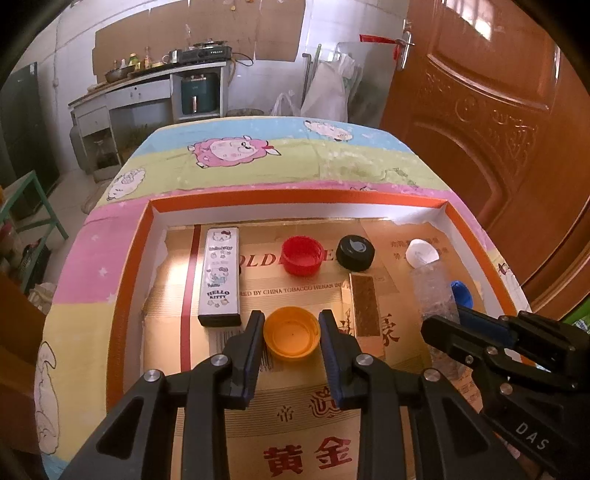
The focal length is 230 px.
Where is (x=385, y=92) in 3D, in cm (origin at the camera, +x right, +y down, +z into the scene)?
(57.9, -102.8, 104.3)

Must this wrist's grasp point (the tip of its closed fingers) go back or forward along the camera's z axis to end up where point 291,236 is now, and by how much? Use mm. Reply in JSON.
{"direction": "forward", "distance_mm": 54}

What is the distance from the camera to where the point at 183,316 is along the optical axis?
0.420 feet

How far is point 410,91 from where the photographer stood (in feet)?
1.906

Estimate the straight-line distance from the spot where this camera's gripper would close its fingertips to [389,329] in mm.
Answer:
67

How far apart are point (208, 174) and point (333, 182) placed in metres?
0.147

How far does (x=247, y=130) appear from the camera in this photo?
0.340 metres

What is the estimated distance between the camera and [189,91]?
1073 mm

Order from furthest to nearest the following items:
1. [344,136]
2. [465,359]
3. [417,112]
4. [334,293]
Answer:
[417,112], [344,136], [334,293], [465,359]

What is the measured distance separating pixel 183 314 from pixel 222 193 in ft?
0.310

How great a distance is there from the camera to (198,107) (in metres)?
1.168

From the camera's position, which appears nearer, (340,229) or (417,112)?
(340,229)

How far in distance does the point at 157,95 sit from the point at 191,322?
5.098 feet

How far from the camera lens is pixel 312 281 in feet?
0.518

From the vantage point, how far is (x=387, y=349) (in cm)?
12.9

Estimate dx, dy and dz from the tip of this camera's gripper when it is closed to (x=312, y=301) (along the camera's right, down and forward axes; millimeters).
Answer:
(13, -6, 17)

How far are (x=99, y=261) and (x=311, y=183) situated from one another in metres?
0.232

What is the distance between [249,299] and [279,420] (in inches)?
3.09

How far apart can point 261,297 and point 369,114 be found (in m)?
1.490

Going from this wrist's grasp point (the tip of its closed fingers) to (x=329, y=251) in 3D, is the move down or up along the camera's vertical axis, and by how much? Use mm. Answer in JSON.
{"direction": "up", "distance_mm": 40}

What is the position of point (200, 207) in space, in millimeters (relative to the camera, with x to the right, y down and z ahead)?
(-74, -41, 169)

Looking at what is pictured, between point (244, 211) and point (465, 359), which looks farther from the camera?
point (244, 211)

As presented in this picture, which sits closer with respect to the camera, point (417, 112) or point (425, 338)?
point (425, 338)

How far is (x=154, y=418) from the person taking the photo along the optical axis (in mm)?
46

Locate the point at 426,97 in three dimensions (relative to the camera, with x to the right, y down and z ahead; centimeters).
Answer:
(45.6, -55.0, 52.6)

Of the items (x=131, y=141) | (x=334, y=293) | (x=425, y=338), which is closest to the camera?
(x=425, y=338)

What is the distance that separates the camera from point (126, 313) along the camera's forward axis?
0.106 m
